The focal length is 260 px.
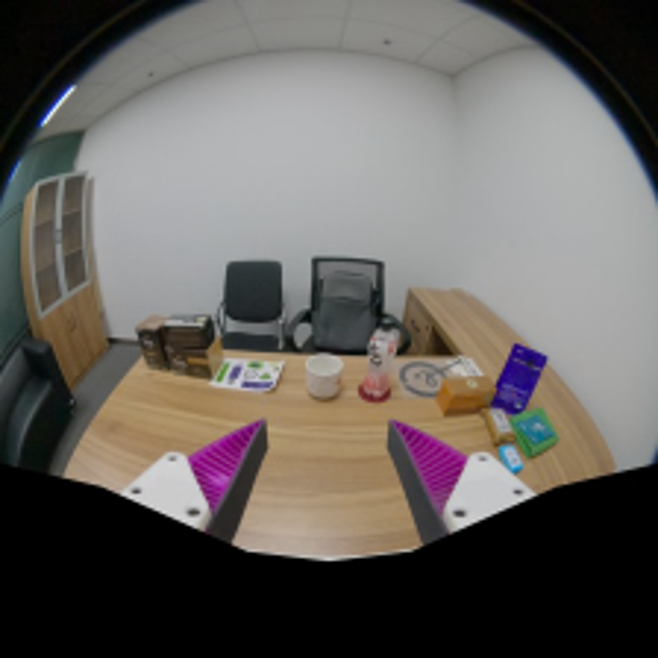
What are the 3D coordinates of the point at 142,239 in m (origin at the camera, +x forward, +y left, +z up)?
(1.576, 1.523, 0.723)

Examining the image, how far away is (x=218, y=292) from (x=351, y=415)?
1.613 metres

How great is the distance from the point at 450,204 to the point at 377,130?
2.490ft

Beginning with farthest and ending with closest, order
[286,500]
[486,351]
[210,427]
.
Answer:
[486,351], [210,427], [286,500]

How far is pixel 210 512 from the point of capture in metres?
0.062

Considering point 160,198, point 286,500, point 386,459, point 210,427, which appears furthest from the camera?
point 160,198

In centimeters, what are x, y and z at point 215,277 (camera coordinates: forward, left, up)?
(178.4, 85.6, 38.2)

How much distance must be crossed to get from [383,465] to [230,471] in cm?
45.1

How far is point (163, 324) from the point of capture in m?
0.631

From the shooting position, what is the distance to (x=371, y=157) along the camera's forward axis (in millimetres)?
1443

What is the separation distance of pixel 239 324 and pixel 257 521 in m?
1.715

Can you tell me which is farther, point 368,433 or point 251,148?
point 251,148

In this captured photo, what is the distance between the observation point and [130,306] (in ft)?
5.993

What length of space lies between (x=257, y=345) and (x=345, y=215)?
103.2 cm

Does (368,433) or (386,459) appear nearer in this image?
(386,459)

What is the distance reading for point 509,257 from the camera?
109.8 cm

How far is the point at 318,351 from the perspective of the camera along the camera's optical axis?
137.7cm

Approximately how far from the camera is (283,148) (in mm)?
1389

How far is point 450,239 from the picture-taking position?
171.6cm

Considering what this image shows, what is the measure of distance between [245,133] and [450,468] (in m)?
1.958

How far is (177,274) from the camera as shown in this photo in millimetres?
1747

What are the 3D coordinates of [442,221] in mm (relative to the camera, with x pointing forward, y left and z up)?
(1656, -833, 787)

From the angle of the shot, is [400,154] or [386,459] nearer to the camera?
[386,459]
